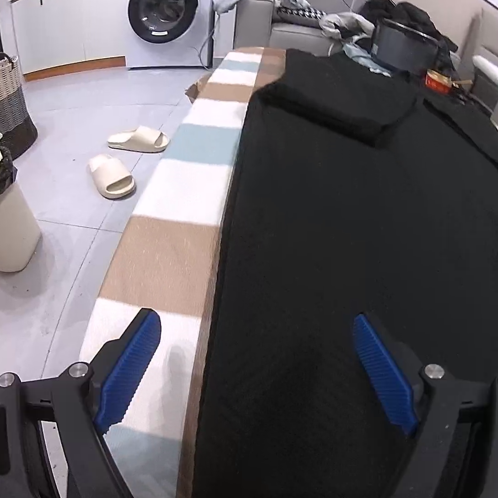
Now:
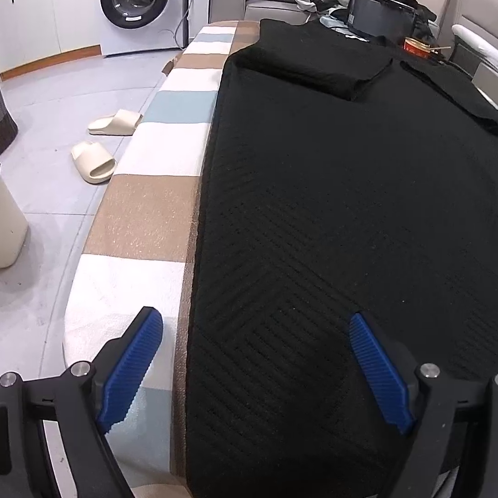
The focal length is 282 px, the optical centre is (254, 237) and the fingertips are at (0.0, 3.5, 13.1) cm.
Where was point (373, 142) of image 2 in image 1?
[393, 192]
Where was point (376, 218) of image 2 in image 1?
[391, 272]
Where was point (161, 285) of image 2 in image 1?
[177, 331]
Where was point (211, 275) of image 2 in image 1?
[229, 325]
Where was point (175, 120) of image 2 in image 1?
[197, 158]
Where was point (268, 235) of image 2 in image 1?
[286, 288]
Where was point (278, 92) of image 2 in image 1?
[302, 133]
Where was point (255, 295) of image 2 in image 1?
[269, 348]
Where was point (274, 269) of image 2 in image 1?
[289, 322]
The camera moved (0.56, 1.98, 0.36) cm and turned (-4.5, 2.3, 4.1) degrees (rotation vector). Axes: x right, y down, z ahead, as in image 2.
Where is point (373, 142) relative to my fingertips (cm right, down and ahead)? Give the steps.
Match in image 1: (393, 192)
Lens distortion: too large to triangulate
Depth ≈ 23.0 cm
Right of the camera ≈ 10.9 cm
Down from the camera ≈ -8.7 cm
Offset = (right, down, depth) - fingertips = (10.9, -8.7, 23.0) - (0.0, 3.5, 13.1) = (10.9, -12.2, 9.9) cm
Would closing now pinch that exact spot? no
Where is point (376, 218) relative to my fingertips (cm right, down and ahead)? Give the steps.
Match in image 1: (391, 272)
Lens distortion: too large to triangulate
Depth ≈ 17.7 cm
Right of the camera ≈ 8.3 cm
Down from the camera ≈ -1.3 cm
Offset = (right, down, depth) - fingertips = (8.3, -1.3, 17.7) - (0.0, 3.5, 13.1) = (8.3, -4.8, 4.6) cm
Would closing now pinch that exact spot? no
